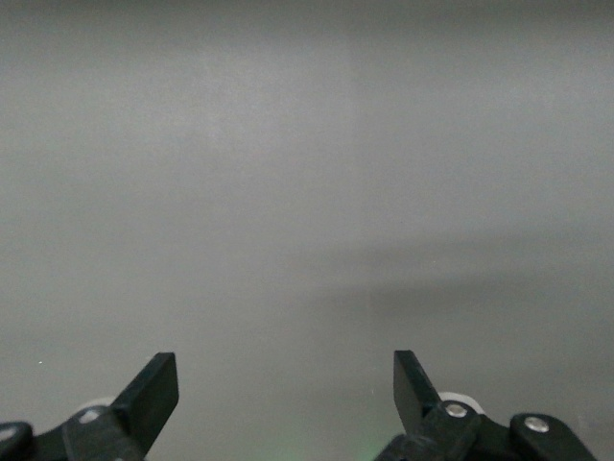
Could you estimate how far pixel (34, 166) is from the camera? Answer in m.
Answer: That's 0.568m.
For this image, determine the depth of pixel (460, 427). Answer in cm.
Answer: The camera is 9.7cm from pixel (460, 427).
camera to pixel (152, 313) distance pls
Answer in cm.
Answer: Estimated at 61.2cm.
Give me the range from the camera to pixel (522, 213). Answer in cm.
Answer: Somewhere near 57.5cm.
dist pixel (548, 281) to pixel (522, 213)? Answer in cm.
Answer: ~12.3cm
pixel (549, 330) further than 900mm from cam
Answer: No
